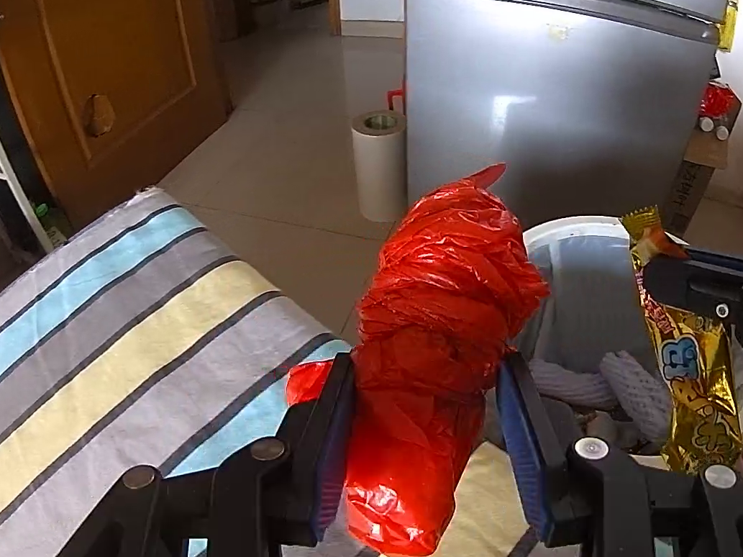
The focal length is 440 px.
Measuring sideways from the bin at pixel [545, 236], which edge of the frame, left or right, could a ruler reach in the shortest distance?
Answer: Right
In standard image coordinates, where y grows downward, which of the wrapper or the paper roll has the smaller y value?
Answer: The paper roll
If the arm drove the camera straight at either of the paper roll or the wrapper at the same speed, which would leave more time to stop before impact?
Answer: The paper roll
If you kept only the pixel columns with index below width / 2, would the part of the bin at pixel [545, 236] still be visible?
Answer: No
